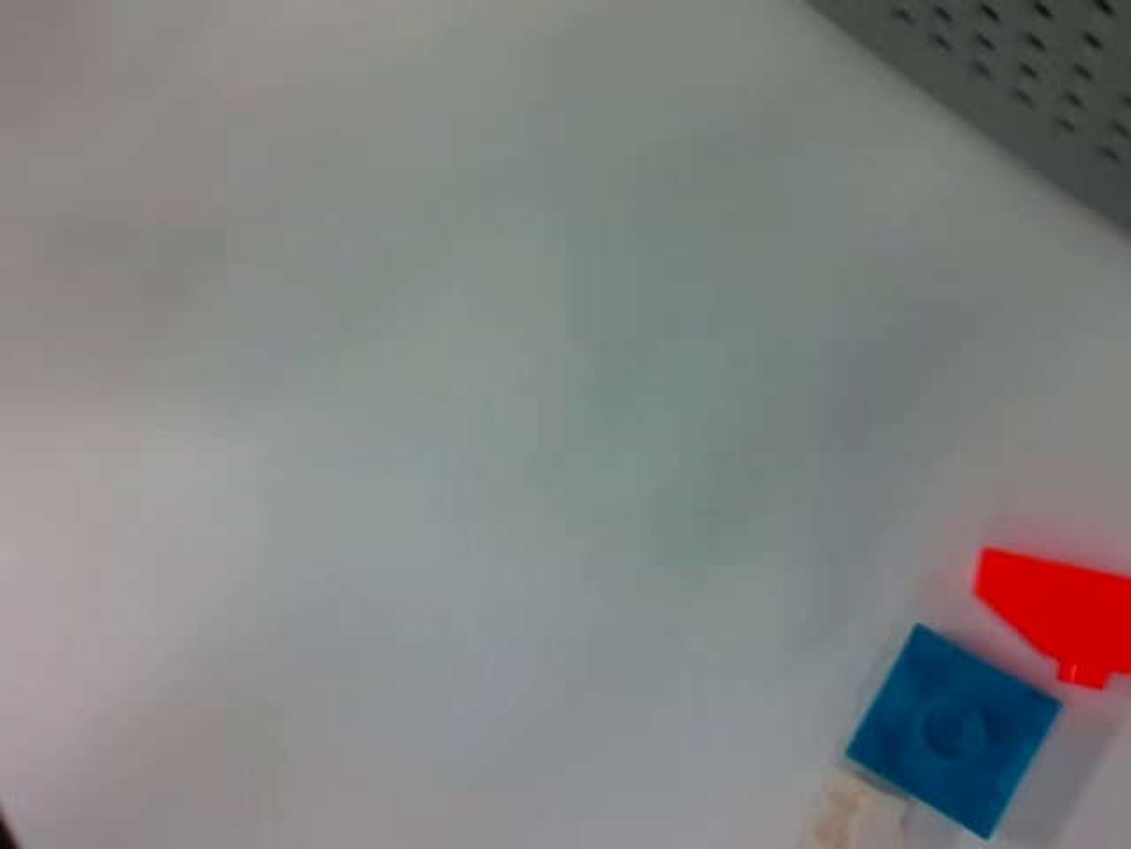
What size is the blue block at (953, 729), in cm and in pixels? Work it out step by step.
True size ≈ 3.1 cm
Edges: (916, 796), (989, 665)
Apparent size = √((989 - 916)² + (796 - 665)²) = 150 px
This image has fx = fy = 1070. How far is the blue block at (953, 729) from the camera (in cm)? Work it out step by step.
Distance from the camera = focal length × true size / apparent size = 1070 × 3.1 / 150 = 22.1 cm
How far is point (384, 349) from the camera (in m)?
0.29
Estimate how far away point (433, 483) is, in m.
0.27
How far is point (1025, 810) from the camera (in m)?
0.22
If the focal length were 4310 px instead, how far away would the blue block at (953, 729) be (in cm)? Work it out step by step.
Distance from the camera = focal length × true size / apparent size = 4310 × 3.1 / 150 = 89.1 cm
